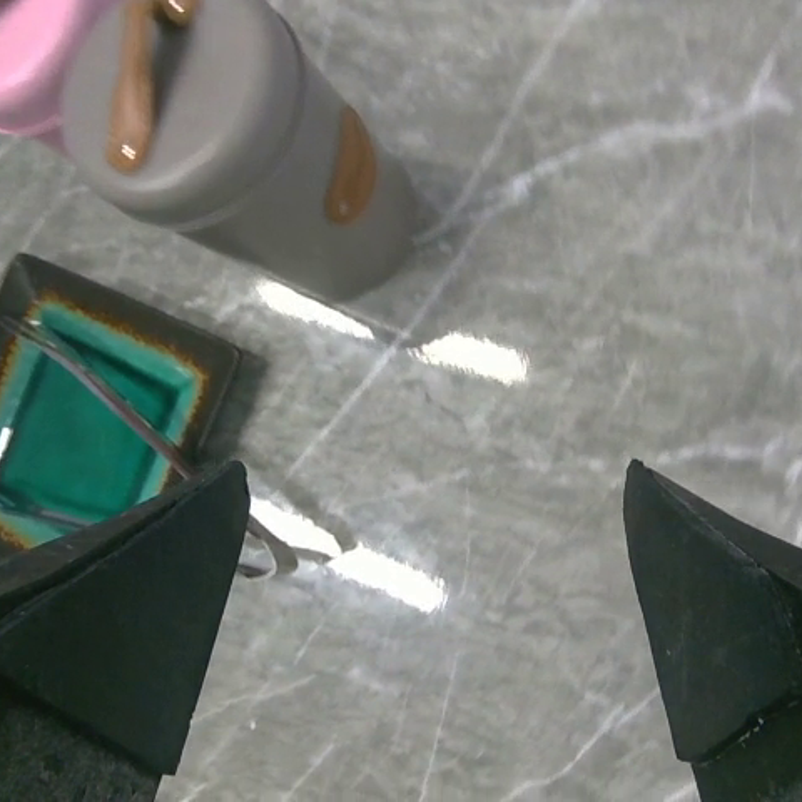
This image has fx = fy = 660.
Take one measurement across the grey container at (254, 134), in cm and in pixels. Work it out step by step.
Real size ~ 18.0 cm
Edge pixels: (77, 57), (415, 201)
Apparent size = sqrt((415 - 77)**2 + (201 - 57)**2) = 367 px
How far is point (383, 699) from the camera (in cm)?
37.8
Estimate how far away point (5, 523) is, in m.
0.450
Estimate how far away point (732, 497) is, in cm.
33.7
